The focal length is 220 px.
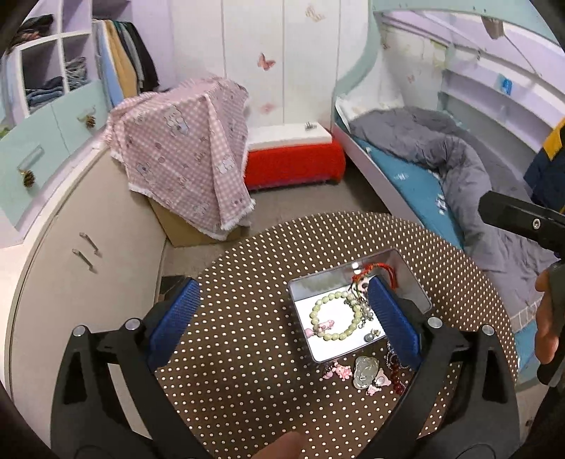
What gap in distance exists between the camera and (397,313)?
0.074 m

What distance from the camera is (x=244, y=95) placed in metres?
1.197

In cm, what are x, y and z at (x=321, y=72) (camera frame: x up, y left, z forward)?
(103.4, -26.6, 128.4)

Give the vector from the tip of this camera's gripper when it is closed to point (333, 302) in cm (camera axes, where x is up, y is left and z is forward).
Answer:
(-7.3, -6.5, 13.3)

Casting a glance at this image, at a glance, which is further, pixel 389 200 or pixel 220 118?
pixel 389 200

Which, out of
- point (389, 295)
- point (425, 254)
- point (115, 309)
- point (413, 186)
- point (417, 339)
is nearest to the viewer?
point (417, 339)

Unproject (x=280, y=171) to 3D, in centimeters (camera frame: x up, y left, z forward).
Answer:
(31.0, 1.8, 141.2)

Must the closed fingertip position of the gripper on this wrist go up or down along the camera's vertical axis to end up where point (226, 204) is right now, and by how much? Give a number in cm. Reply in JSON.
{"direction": "up", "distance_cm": 9.6}

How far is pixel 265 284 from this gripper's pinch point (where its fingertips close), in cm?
17.1

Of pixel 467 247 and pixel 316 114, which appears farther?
pixel 316 114

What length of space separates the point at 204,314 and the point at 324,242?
208 mm

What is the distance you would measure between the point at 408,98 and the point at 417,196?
1202 millimetres

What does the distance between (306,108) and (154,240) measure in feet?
4.424

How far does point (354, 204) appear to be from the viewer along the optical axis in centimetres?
143.6

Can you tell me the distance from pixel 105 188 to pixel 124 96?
48.9cm

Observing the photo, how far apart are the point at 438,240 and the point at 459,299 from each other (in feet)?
0.394

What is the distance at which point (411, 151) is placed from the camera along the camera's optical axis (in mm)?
1005

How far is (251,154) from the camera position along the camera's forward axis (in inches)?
51.08

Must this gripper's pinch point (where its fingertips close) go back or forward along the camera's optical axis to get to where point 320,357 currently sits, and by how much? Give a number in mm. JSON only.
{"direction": "forward", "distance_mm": 83}

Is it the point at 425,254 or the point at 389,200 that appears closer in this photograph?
the point at 425,254

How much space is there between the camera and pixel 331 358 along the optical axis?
16.1 cm

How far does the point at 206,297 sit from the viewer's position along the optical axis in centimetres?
27.5

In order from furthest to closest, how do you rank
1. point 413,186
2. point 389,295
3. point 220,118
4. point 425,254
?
1. point 413,186
2. point 220,118
3. point 425,254
4. point 389,295

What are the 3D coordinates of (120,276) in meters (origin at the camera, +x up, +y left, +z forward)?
(-0.226, 0.638, 0.657)

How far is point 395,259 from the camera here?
0.801 ft

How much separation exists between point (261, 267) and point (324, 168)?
1.258 meters

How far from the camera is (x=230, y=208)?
913 mm
